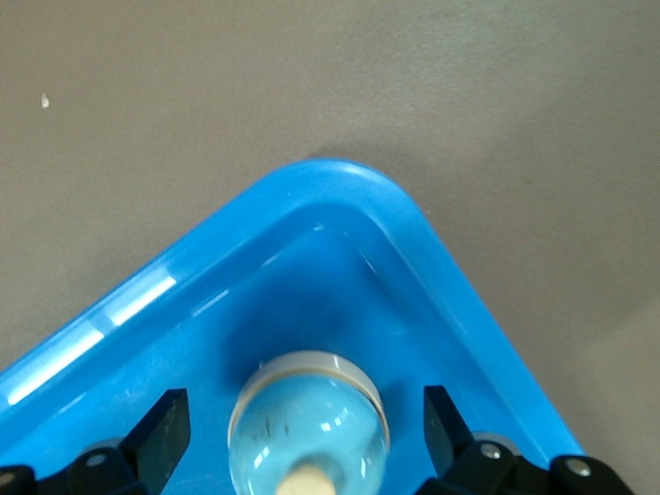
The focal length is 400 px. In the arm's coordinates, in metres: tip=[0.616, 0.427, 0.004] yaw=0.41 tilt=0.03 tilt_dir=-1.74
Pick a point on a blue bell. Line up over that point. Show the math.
Blue bell: pixel (308, 433)
Spot straight below the gripper: (306, 394)
Gap right in the image ~ 0.003 m
Gap up in the image ~ 0.004 m
Image right, in the arm's axes = (cos(yaw), sin(yaw)) = (cos(0.41), sin(0.41)) = (0.917, 0.399)
Image up, in the arm's axes = (-sin(yaw), cos(yaw)) = (-0.399, 0.917)
Move = gap right * image right + gap up * image up = 0.003 * (0.917, 0.399) + 0.004 * (-0.399, 0.917) = (0.001, 0.005) m
Target = tip + move = (0.616, 0.427) + (0.001, 0.005) = (0.617, 0.432) m
Length of the move = sqrt(0.001**2 + 0.005**2) = 0.005 m
Lined up before the move (within 0.02 m)? 0.005 < 0.02, so yes
